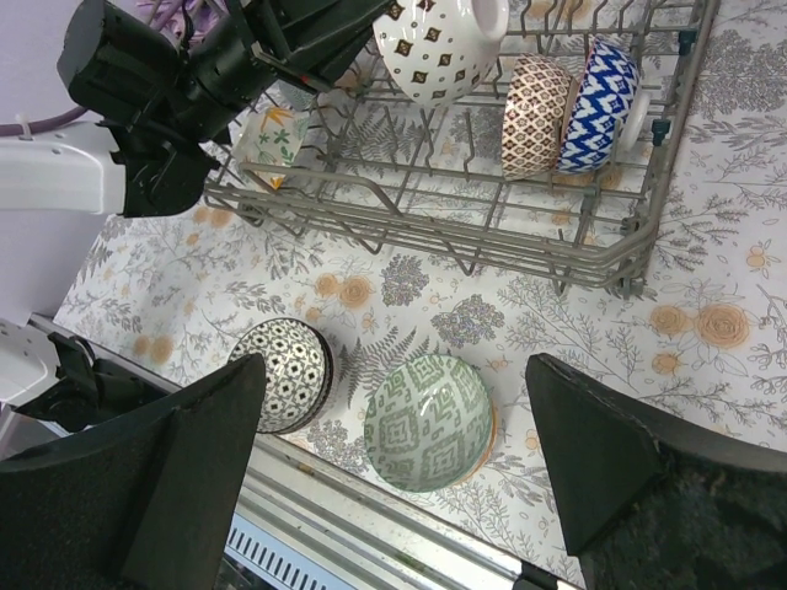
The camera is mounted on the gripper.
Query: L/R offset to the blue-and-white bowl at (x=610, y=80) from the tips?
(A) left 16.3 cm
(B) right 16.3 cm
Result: (B)
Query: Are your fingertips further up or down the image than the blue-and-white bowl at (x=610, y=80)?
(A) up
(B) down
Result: (B)
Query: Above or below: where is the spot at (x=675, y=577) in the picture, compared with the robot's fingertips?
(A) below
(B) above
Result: (A)
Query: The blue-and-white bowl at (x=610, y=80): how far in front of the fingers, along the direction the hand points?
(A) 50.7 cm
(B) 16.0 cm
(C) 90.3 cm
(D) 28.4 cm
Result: (D)
